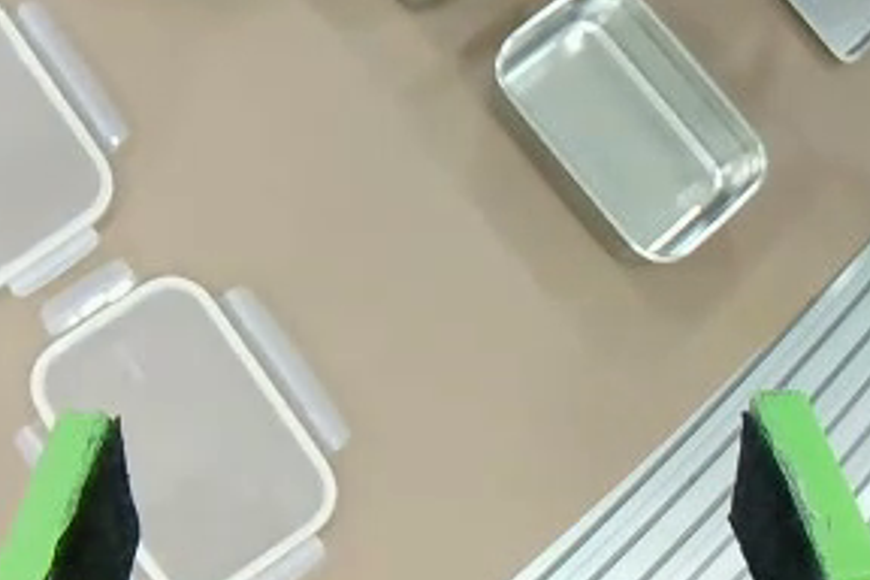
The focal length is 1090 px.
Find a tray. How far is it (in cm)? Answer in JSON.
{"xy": [620, 110], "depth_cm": 77.7}
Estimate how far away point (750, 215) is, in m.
0.778
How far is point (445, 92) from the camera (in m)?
0.760
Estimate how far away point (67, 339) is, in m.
0.655
